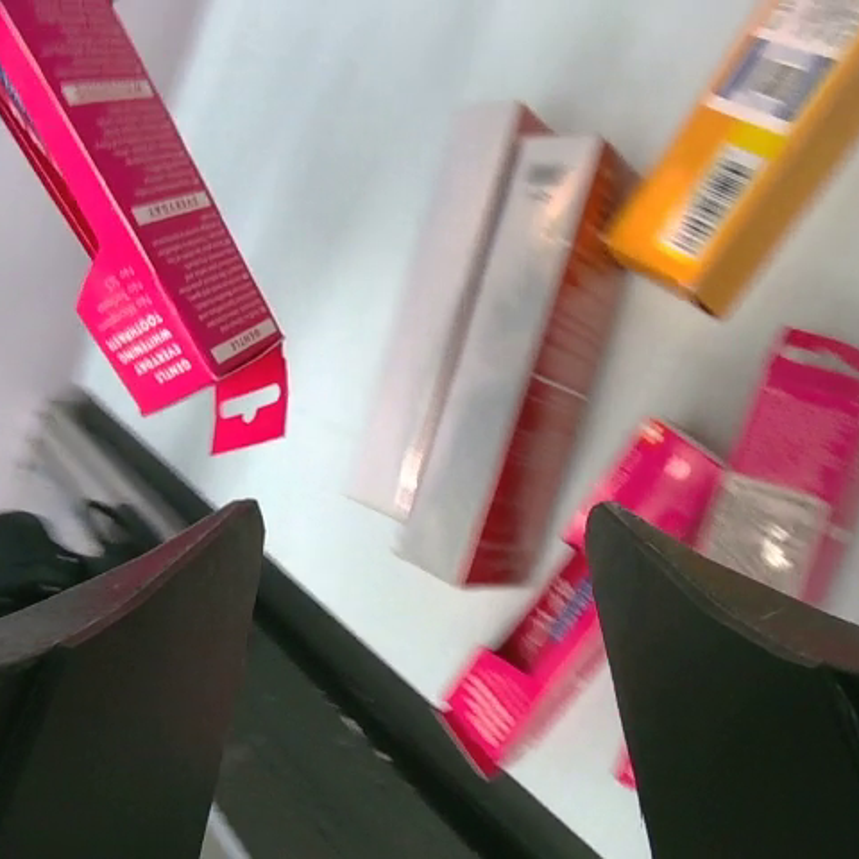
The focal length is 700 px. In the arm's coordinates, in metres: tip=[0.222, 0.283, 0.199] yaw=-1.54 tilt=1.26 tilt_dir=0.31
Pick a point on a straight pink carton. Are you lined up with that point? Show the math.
Straight pink carton: at (518, 684)
Going straight down, the gripper lands at: (722, 563)
Offset right in the image ≈ -0.079 m
Offset up in the image ≈ -0.047 m
Image right, in the arm's axes = (cos(yaw), sin(yaw)) = (cos(-1.54), sin(-1.54)) = (0.031, -1.000)
Image up, in the arm's axes = (-sin(yaw), cos(yaw)) = (1.000, 0.031)
Move = offset right * image right + offset up * image up = -0.079 * (0.031, -1.000) + (-0.047) * (1.000, 0.031) = (-0.049, 0.078) m
New position = tip + move = (0.222, 0.283) + (-0.049, 0.078) = (0.173, 0.361) m
Distance to move = sqrt((-0.049)^2 + 0.078^2) = 0.092 m
Lined up (within 0.02 m)? 0.092 >= 0.02, so no
